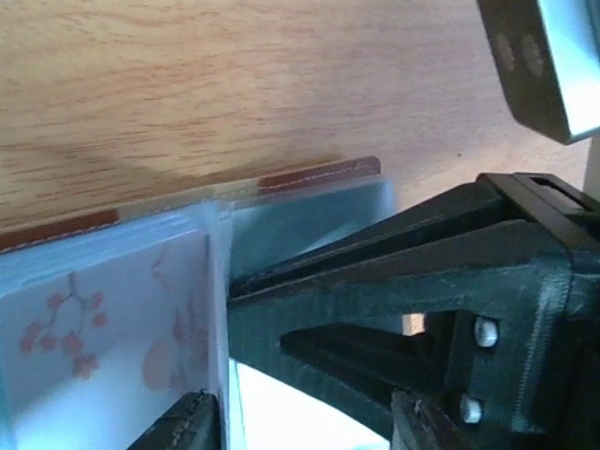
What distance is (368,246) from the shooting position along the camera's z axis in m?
0.142

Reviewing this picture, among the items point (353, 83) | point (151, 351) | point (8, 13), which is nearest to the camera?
point (8, 13)

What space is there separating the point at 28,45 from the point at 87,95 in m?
0.015

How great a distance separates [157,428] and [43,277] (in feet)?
0.151

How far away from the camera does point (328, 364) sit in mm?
137

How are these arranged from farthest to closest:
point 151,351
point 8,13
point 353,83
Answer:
point 353,83 > point 151,351 > point 8,13

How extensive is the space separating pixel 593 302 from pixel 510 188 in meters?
0.047

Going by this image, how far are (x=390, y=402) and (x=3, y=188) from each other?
10.0 centimetres

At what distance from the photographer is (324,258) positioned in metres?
0.142

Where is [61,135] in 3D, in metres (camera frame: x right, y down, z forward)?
(-0.049, -0.019, 0.111)

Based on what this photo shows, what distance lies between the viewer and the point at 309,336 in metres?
0.142

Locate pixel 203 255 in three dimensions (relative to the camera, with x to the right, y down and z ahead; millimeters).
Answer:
(-24, 8, 134)

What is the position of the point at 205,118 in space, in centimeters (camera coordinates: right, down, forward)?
(-2.4, -2.7, 13.9)

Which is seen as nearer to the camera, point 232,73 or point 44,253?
point 44,253

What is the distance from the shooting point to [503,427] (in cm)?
12.1

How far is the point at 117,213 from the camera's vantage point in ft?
0.406

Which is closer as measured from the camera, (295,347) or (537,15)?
(537,15)

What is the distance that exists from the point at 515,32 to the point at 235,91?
2.80 inches

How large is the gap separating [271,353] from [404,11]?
141mm

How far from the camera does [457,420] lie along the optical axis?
125mm

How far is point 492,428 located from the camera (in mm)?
121

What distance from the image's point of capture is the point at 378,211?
0.197 meters
